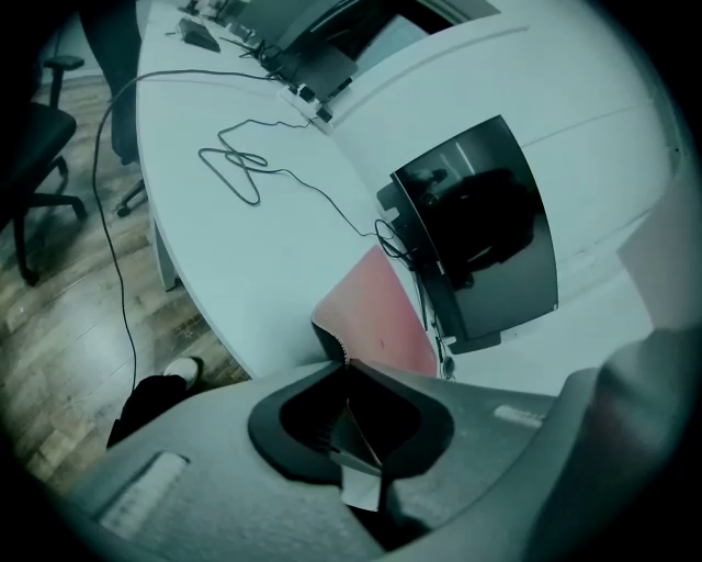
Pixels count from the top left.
In three-dimensional space, how far apart are the surface at column 342, row 165 and the surface at column 282, row 250? Reply in plain English.
Looks like 44.8 cm.
How do the surface at column 425, row 284 and the surface at column 282, row 250 compare, which is closer to the camera? Reply in plain English.
The surface at column 282, row 250 is closer to the camera.
Find the distance between the surface at column 418, row 243 and the camera. Reply in plain English.
I'd estimate 55.7 cm.
Which is nearer to us in this shot, the surface at column 223, row 374 or the surface at column 269, row 296? Reply in plain English.
Closer: the surface at column 269, row 296
